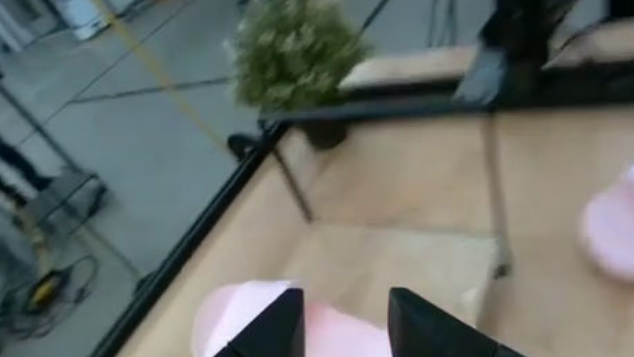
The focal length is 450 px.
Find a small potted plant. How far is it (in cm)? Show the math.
Pixel: (301, 47)
Edge pixels: (233, 53), (363, 41)
Apparent size = √((363 - 233)² + (53 - 41)²) = 131 px
Real size ≈ 16.2 cm
Depth = focal length · real size / apparent size = 450 · 16.2 / 131 = 55.6 cm
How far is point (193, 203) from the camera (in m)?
2.42
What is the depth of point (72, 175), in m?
3.08
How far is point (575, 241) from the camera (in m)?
0.39
